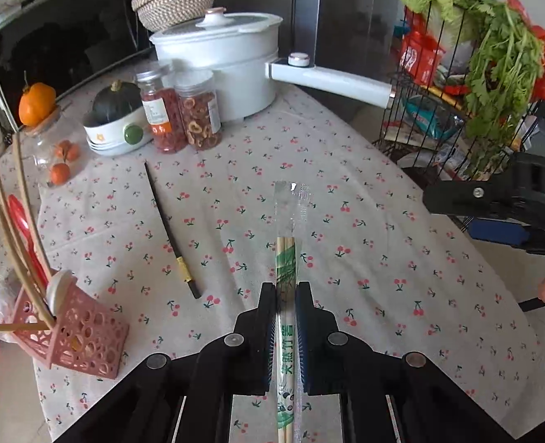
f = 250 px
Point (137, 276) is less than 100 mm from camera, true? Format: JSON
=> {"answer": false}
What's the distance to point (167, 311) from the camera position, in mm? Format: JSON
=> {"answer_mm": 232}
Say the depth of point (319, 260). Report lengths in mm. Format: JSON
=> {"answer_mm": 266}
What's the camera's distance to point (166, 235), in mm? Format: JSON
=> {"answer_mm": 288}
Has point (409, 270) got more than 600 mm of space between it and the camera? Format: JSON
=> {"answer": false}
